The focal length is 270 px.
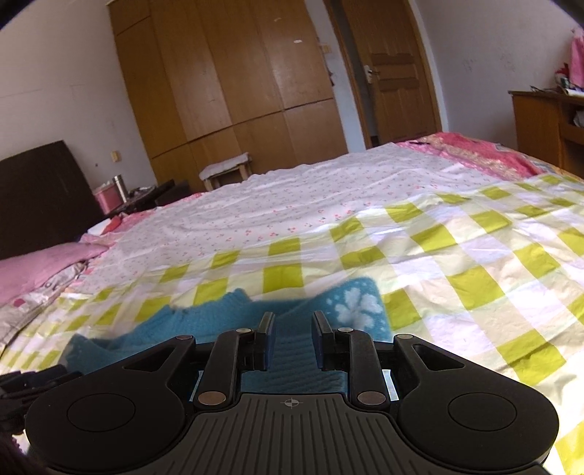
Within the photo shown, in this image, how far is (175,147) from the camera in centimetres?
208.1

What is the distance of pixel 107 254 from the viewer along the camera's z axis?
2.712 ft

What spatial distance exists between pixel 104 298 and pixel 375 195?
0.648m

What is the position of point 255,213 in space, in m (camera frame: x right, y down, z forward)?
(-0.094, -0.098, 0.684)

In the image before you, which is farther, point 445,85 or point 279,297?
point 445,85

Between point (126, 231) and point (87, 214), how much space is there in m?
0.472

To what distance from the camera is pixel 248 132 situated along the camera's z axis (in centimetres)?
202.2

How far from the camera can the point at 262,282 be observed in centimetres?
37.3

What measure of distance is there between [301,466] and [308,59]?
2305 mm

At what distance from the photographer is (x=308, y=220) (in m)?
0.543

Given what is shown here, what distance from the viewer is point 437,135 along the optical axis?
40.16 inches

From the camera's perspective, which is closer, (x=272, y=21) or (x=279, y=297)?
(x=279, y=297)

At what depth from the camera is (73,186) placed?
111.4 cm

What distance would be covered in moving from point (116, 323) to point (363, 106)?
275.4 cm

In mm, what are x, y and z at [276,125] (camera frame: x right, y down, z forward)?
(-130, -1009, 2002)

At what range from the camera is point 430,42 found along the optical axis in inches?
77.14

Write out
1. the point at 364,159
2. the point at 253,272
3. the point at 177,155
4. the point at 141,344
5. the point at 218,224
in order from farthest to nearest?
the point at 177,155, the point at 364,159, the point at 218,224, the point at 253,272, the point at 141,344

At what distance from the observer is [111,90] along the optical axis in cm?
160.5

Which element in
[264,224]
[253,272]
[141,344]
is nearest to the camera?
[141,344]

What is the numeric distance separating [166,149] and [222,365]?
2478 mm

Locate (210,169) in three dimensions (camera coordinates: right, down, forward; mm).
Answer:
(-599, -607, 1874)

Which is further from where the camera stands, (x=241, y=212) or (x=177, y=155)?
(x=177, y=155)

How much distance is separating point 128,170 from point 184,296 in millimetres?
1988
